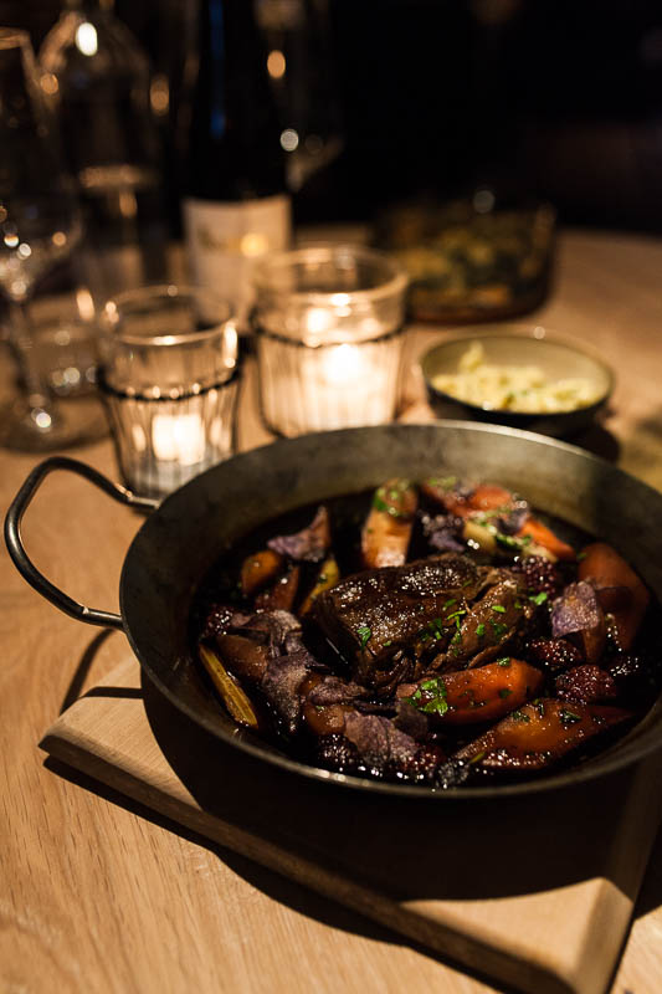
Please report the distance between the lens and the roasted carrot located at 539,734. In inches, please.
15.2 in
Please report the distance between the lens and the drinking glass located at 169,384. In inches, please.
21.6 in
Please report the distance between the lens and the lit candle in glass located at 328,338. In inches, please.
22.6 in
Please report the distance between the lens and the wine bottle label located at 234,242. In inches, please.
26.0 in
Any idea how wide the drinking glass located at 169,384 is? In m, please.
0.068 m
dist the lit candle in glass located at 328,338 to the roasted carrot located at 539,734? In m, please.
0.263 m
